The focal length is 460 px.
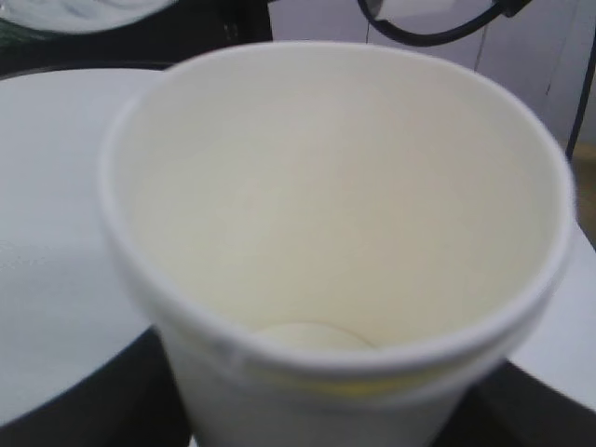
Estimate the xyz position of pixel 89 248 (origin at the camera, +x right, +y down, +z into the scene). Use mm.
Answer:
(-122, 23, 270)

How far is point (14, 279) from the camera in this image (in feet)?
0.811

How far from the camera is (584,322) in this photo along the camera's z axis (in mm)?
236

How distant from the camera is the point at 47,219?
29.2cm

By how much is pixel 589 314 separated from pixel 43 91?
49.8cm

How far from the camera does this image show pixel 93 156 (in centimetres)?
36.0

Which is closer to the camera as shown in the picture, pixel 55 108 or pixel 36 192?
pixel 36 192

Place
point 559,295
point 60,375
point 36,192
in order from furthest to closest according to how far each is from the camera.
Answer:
point 36,192, point 559,295, point 60,375

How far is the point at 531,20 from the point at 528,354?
97.8cm

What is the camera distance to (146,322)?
22.5cm

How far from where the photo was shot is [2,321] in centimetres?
22.4

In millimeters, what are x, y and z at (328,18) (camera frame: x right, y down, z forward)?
(70, -441, 1068)

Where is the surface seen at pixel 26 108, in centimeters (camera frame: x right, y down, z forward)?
(-25.4, -9.3, 43.2)

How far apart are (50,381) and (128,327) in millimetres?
38

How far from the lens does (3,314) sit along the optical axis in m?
0.228

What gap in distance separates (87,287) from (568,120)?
3.833ft

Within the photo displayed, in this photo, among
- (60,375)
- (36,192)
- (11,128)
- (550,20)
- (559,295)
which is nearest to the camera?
(60,375)

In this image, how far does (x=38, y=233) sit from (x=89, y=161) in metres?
0.090

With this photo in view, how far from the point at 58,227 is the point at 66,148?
110mm

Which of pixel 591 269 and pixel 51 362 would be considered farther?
pixel 591 269

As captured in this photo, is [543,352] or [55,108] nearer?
[543,352]

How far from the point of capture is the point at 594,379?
208 millimetres

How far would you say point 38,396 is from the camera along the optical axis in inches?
7.58
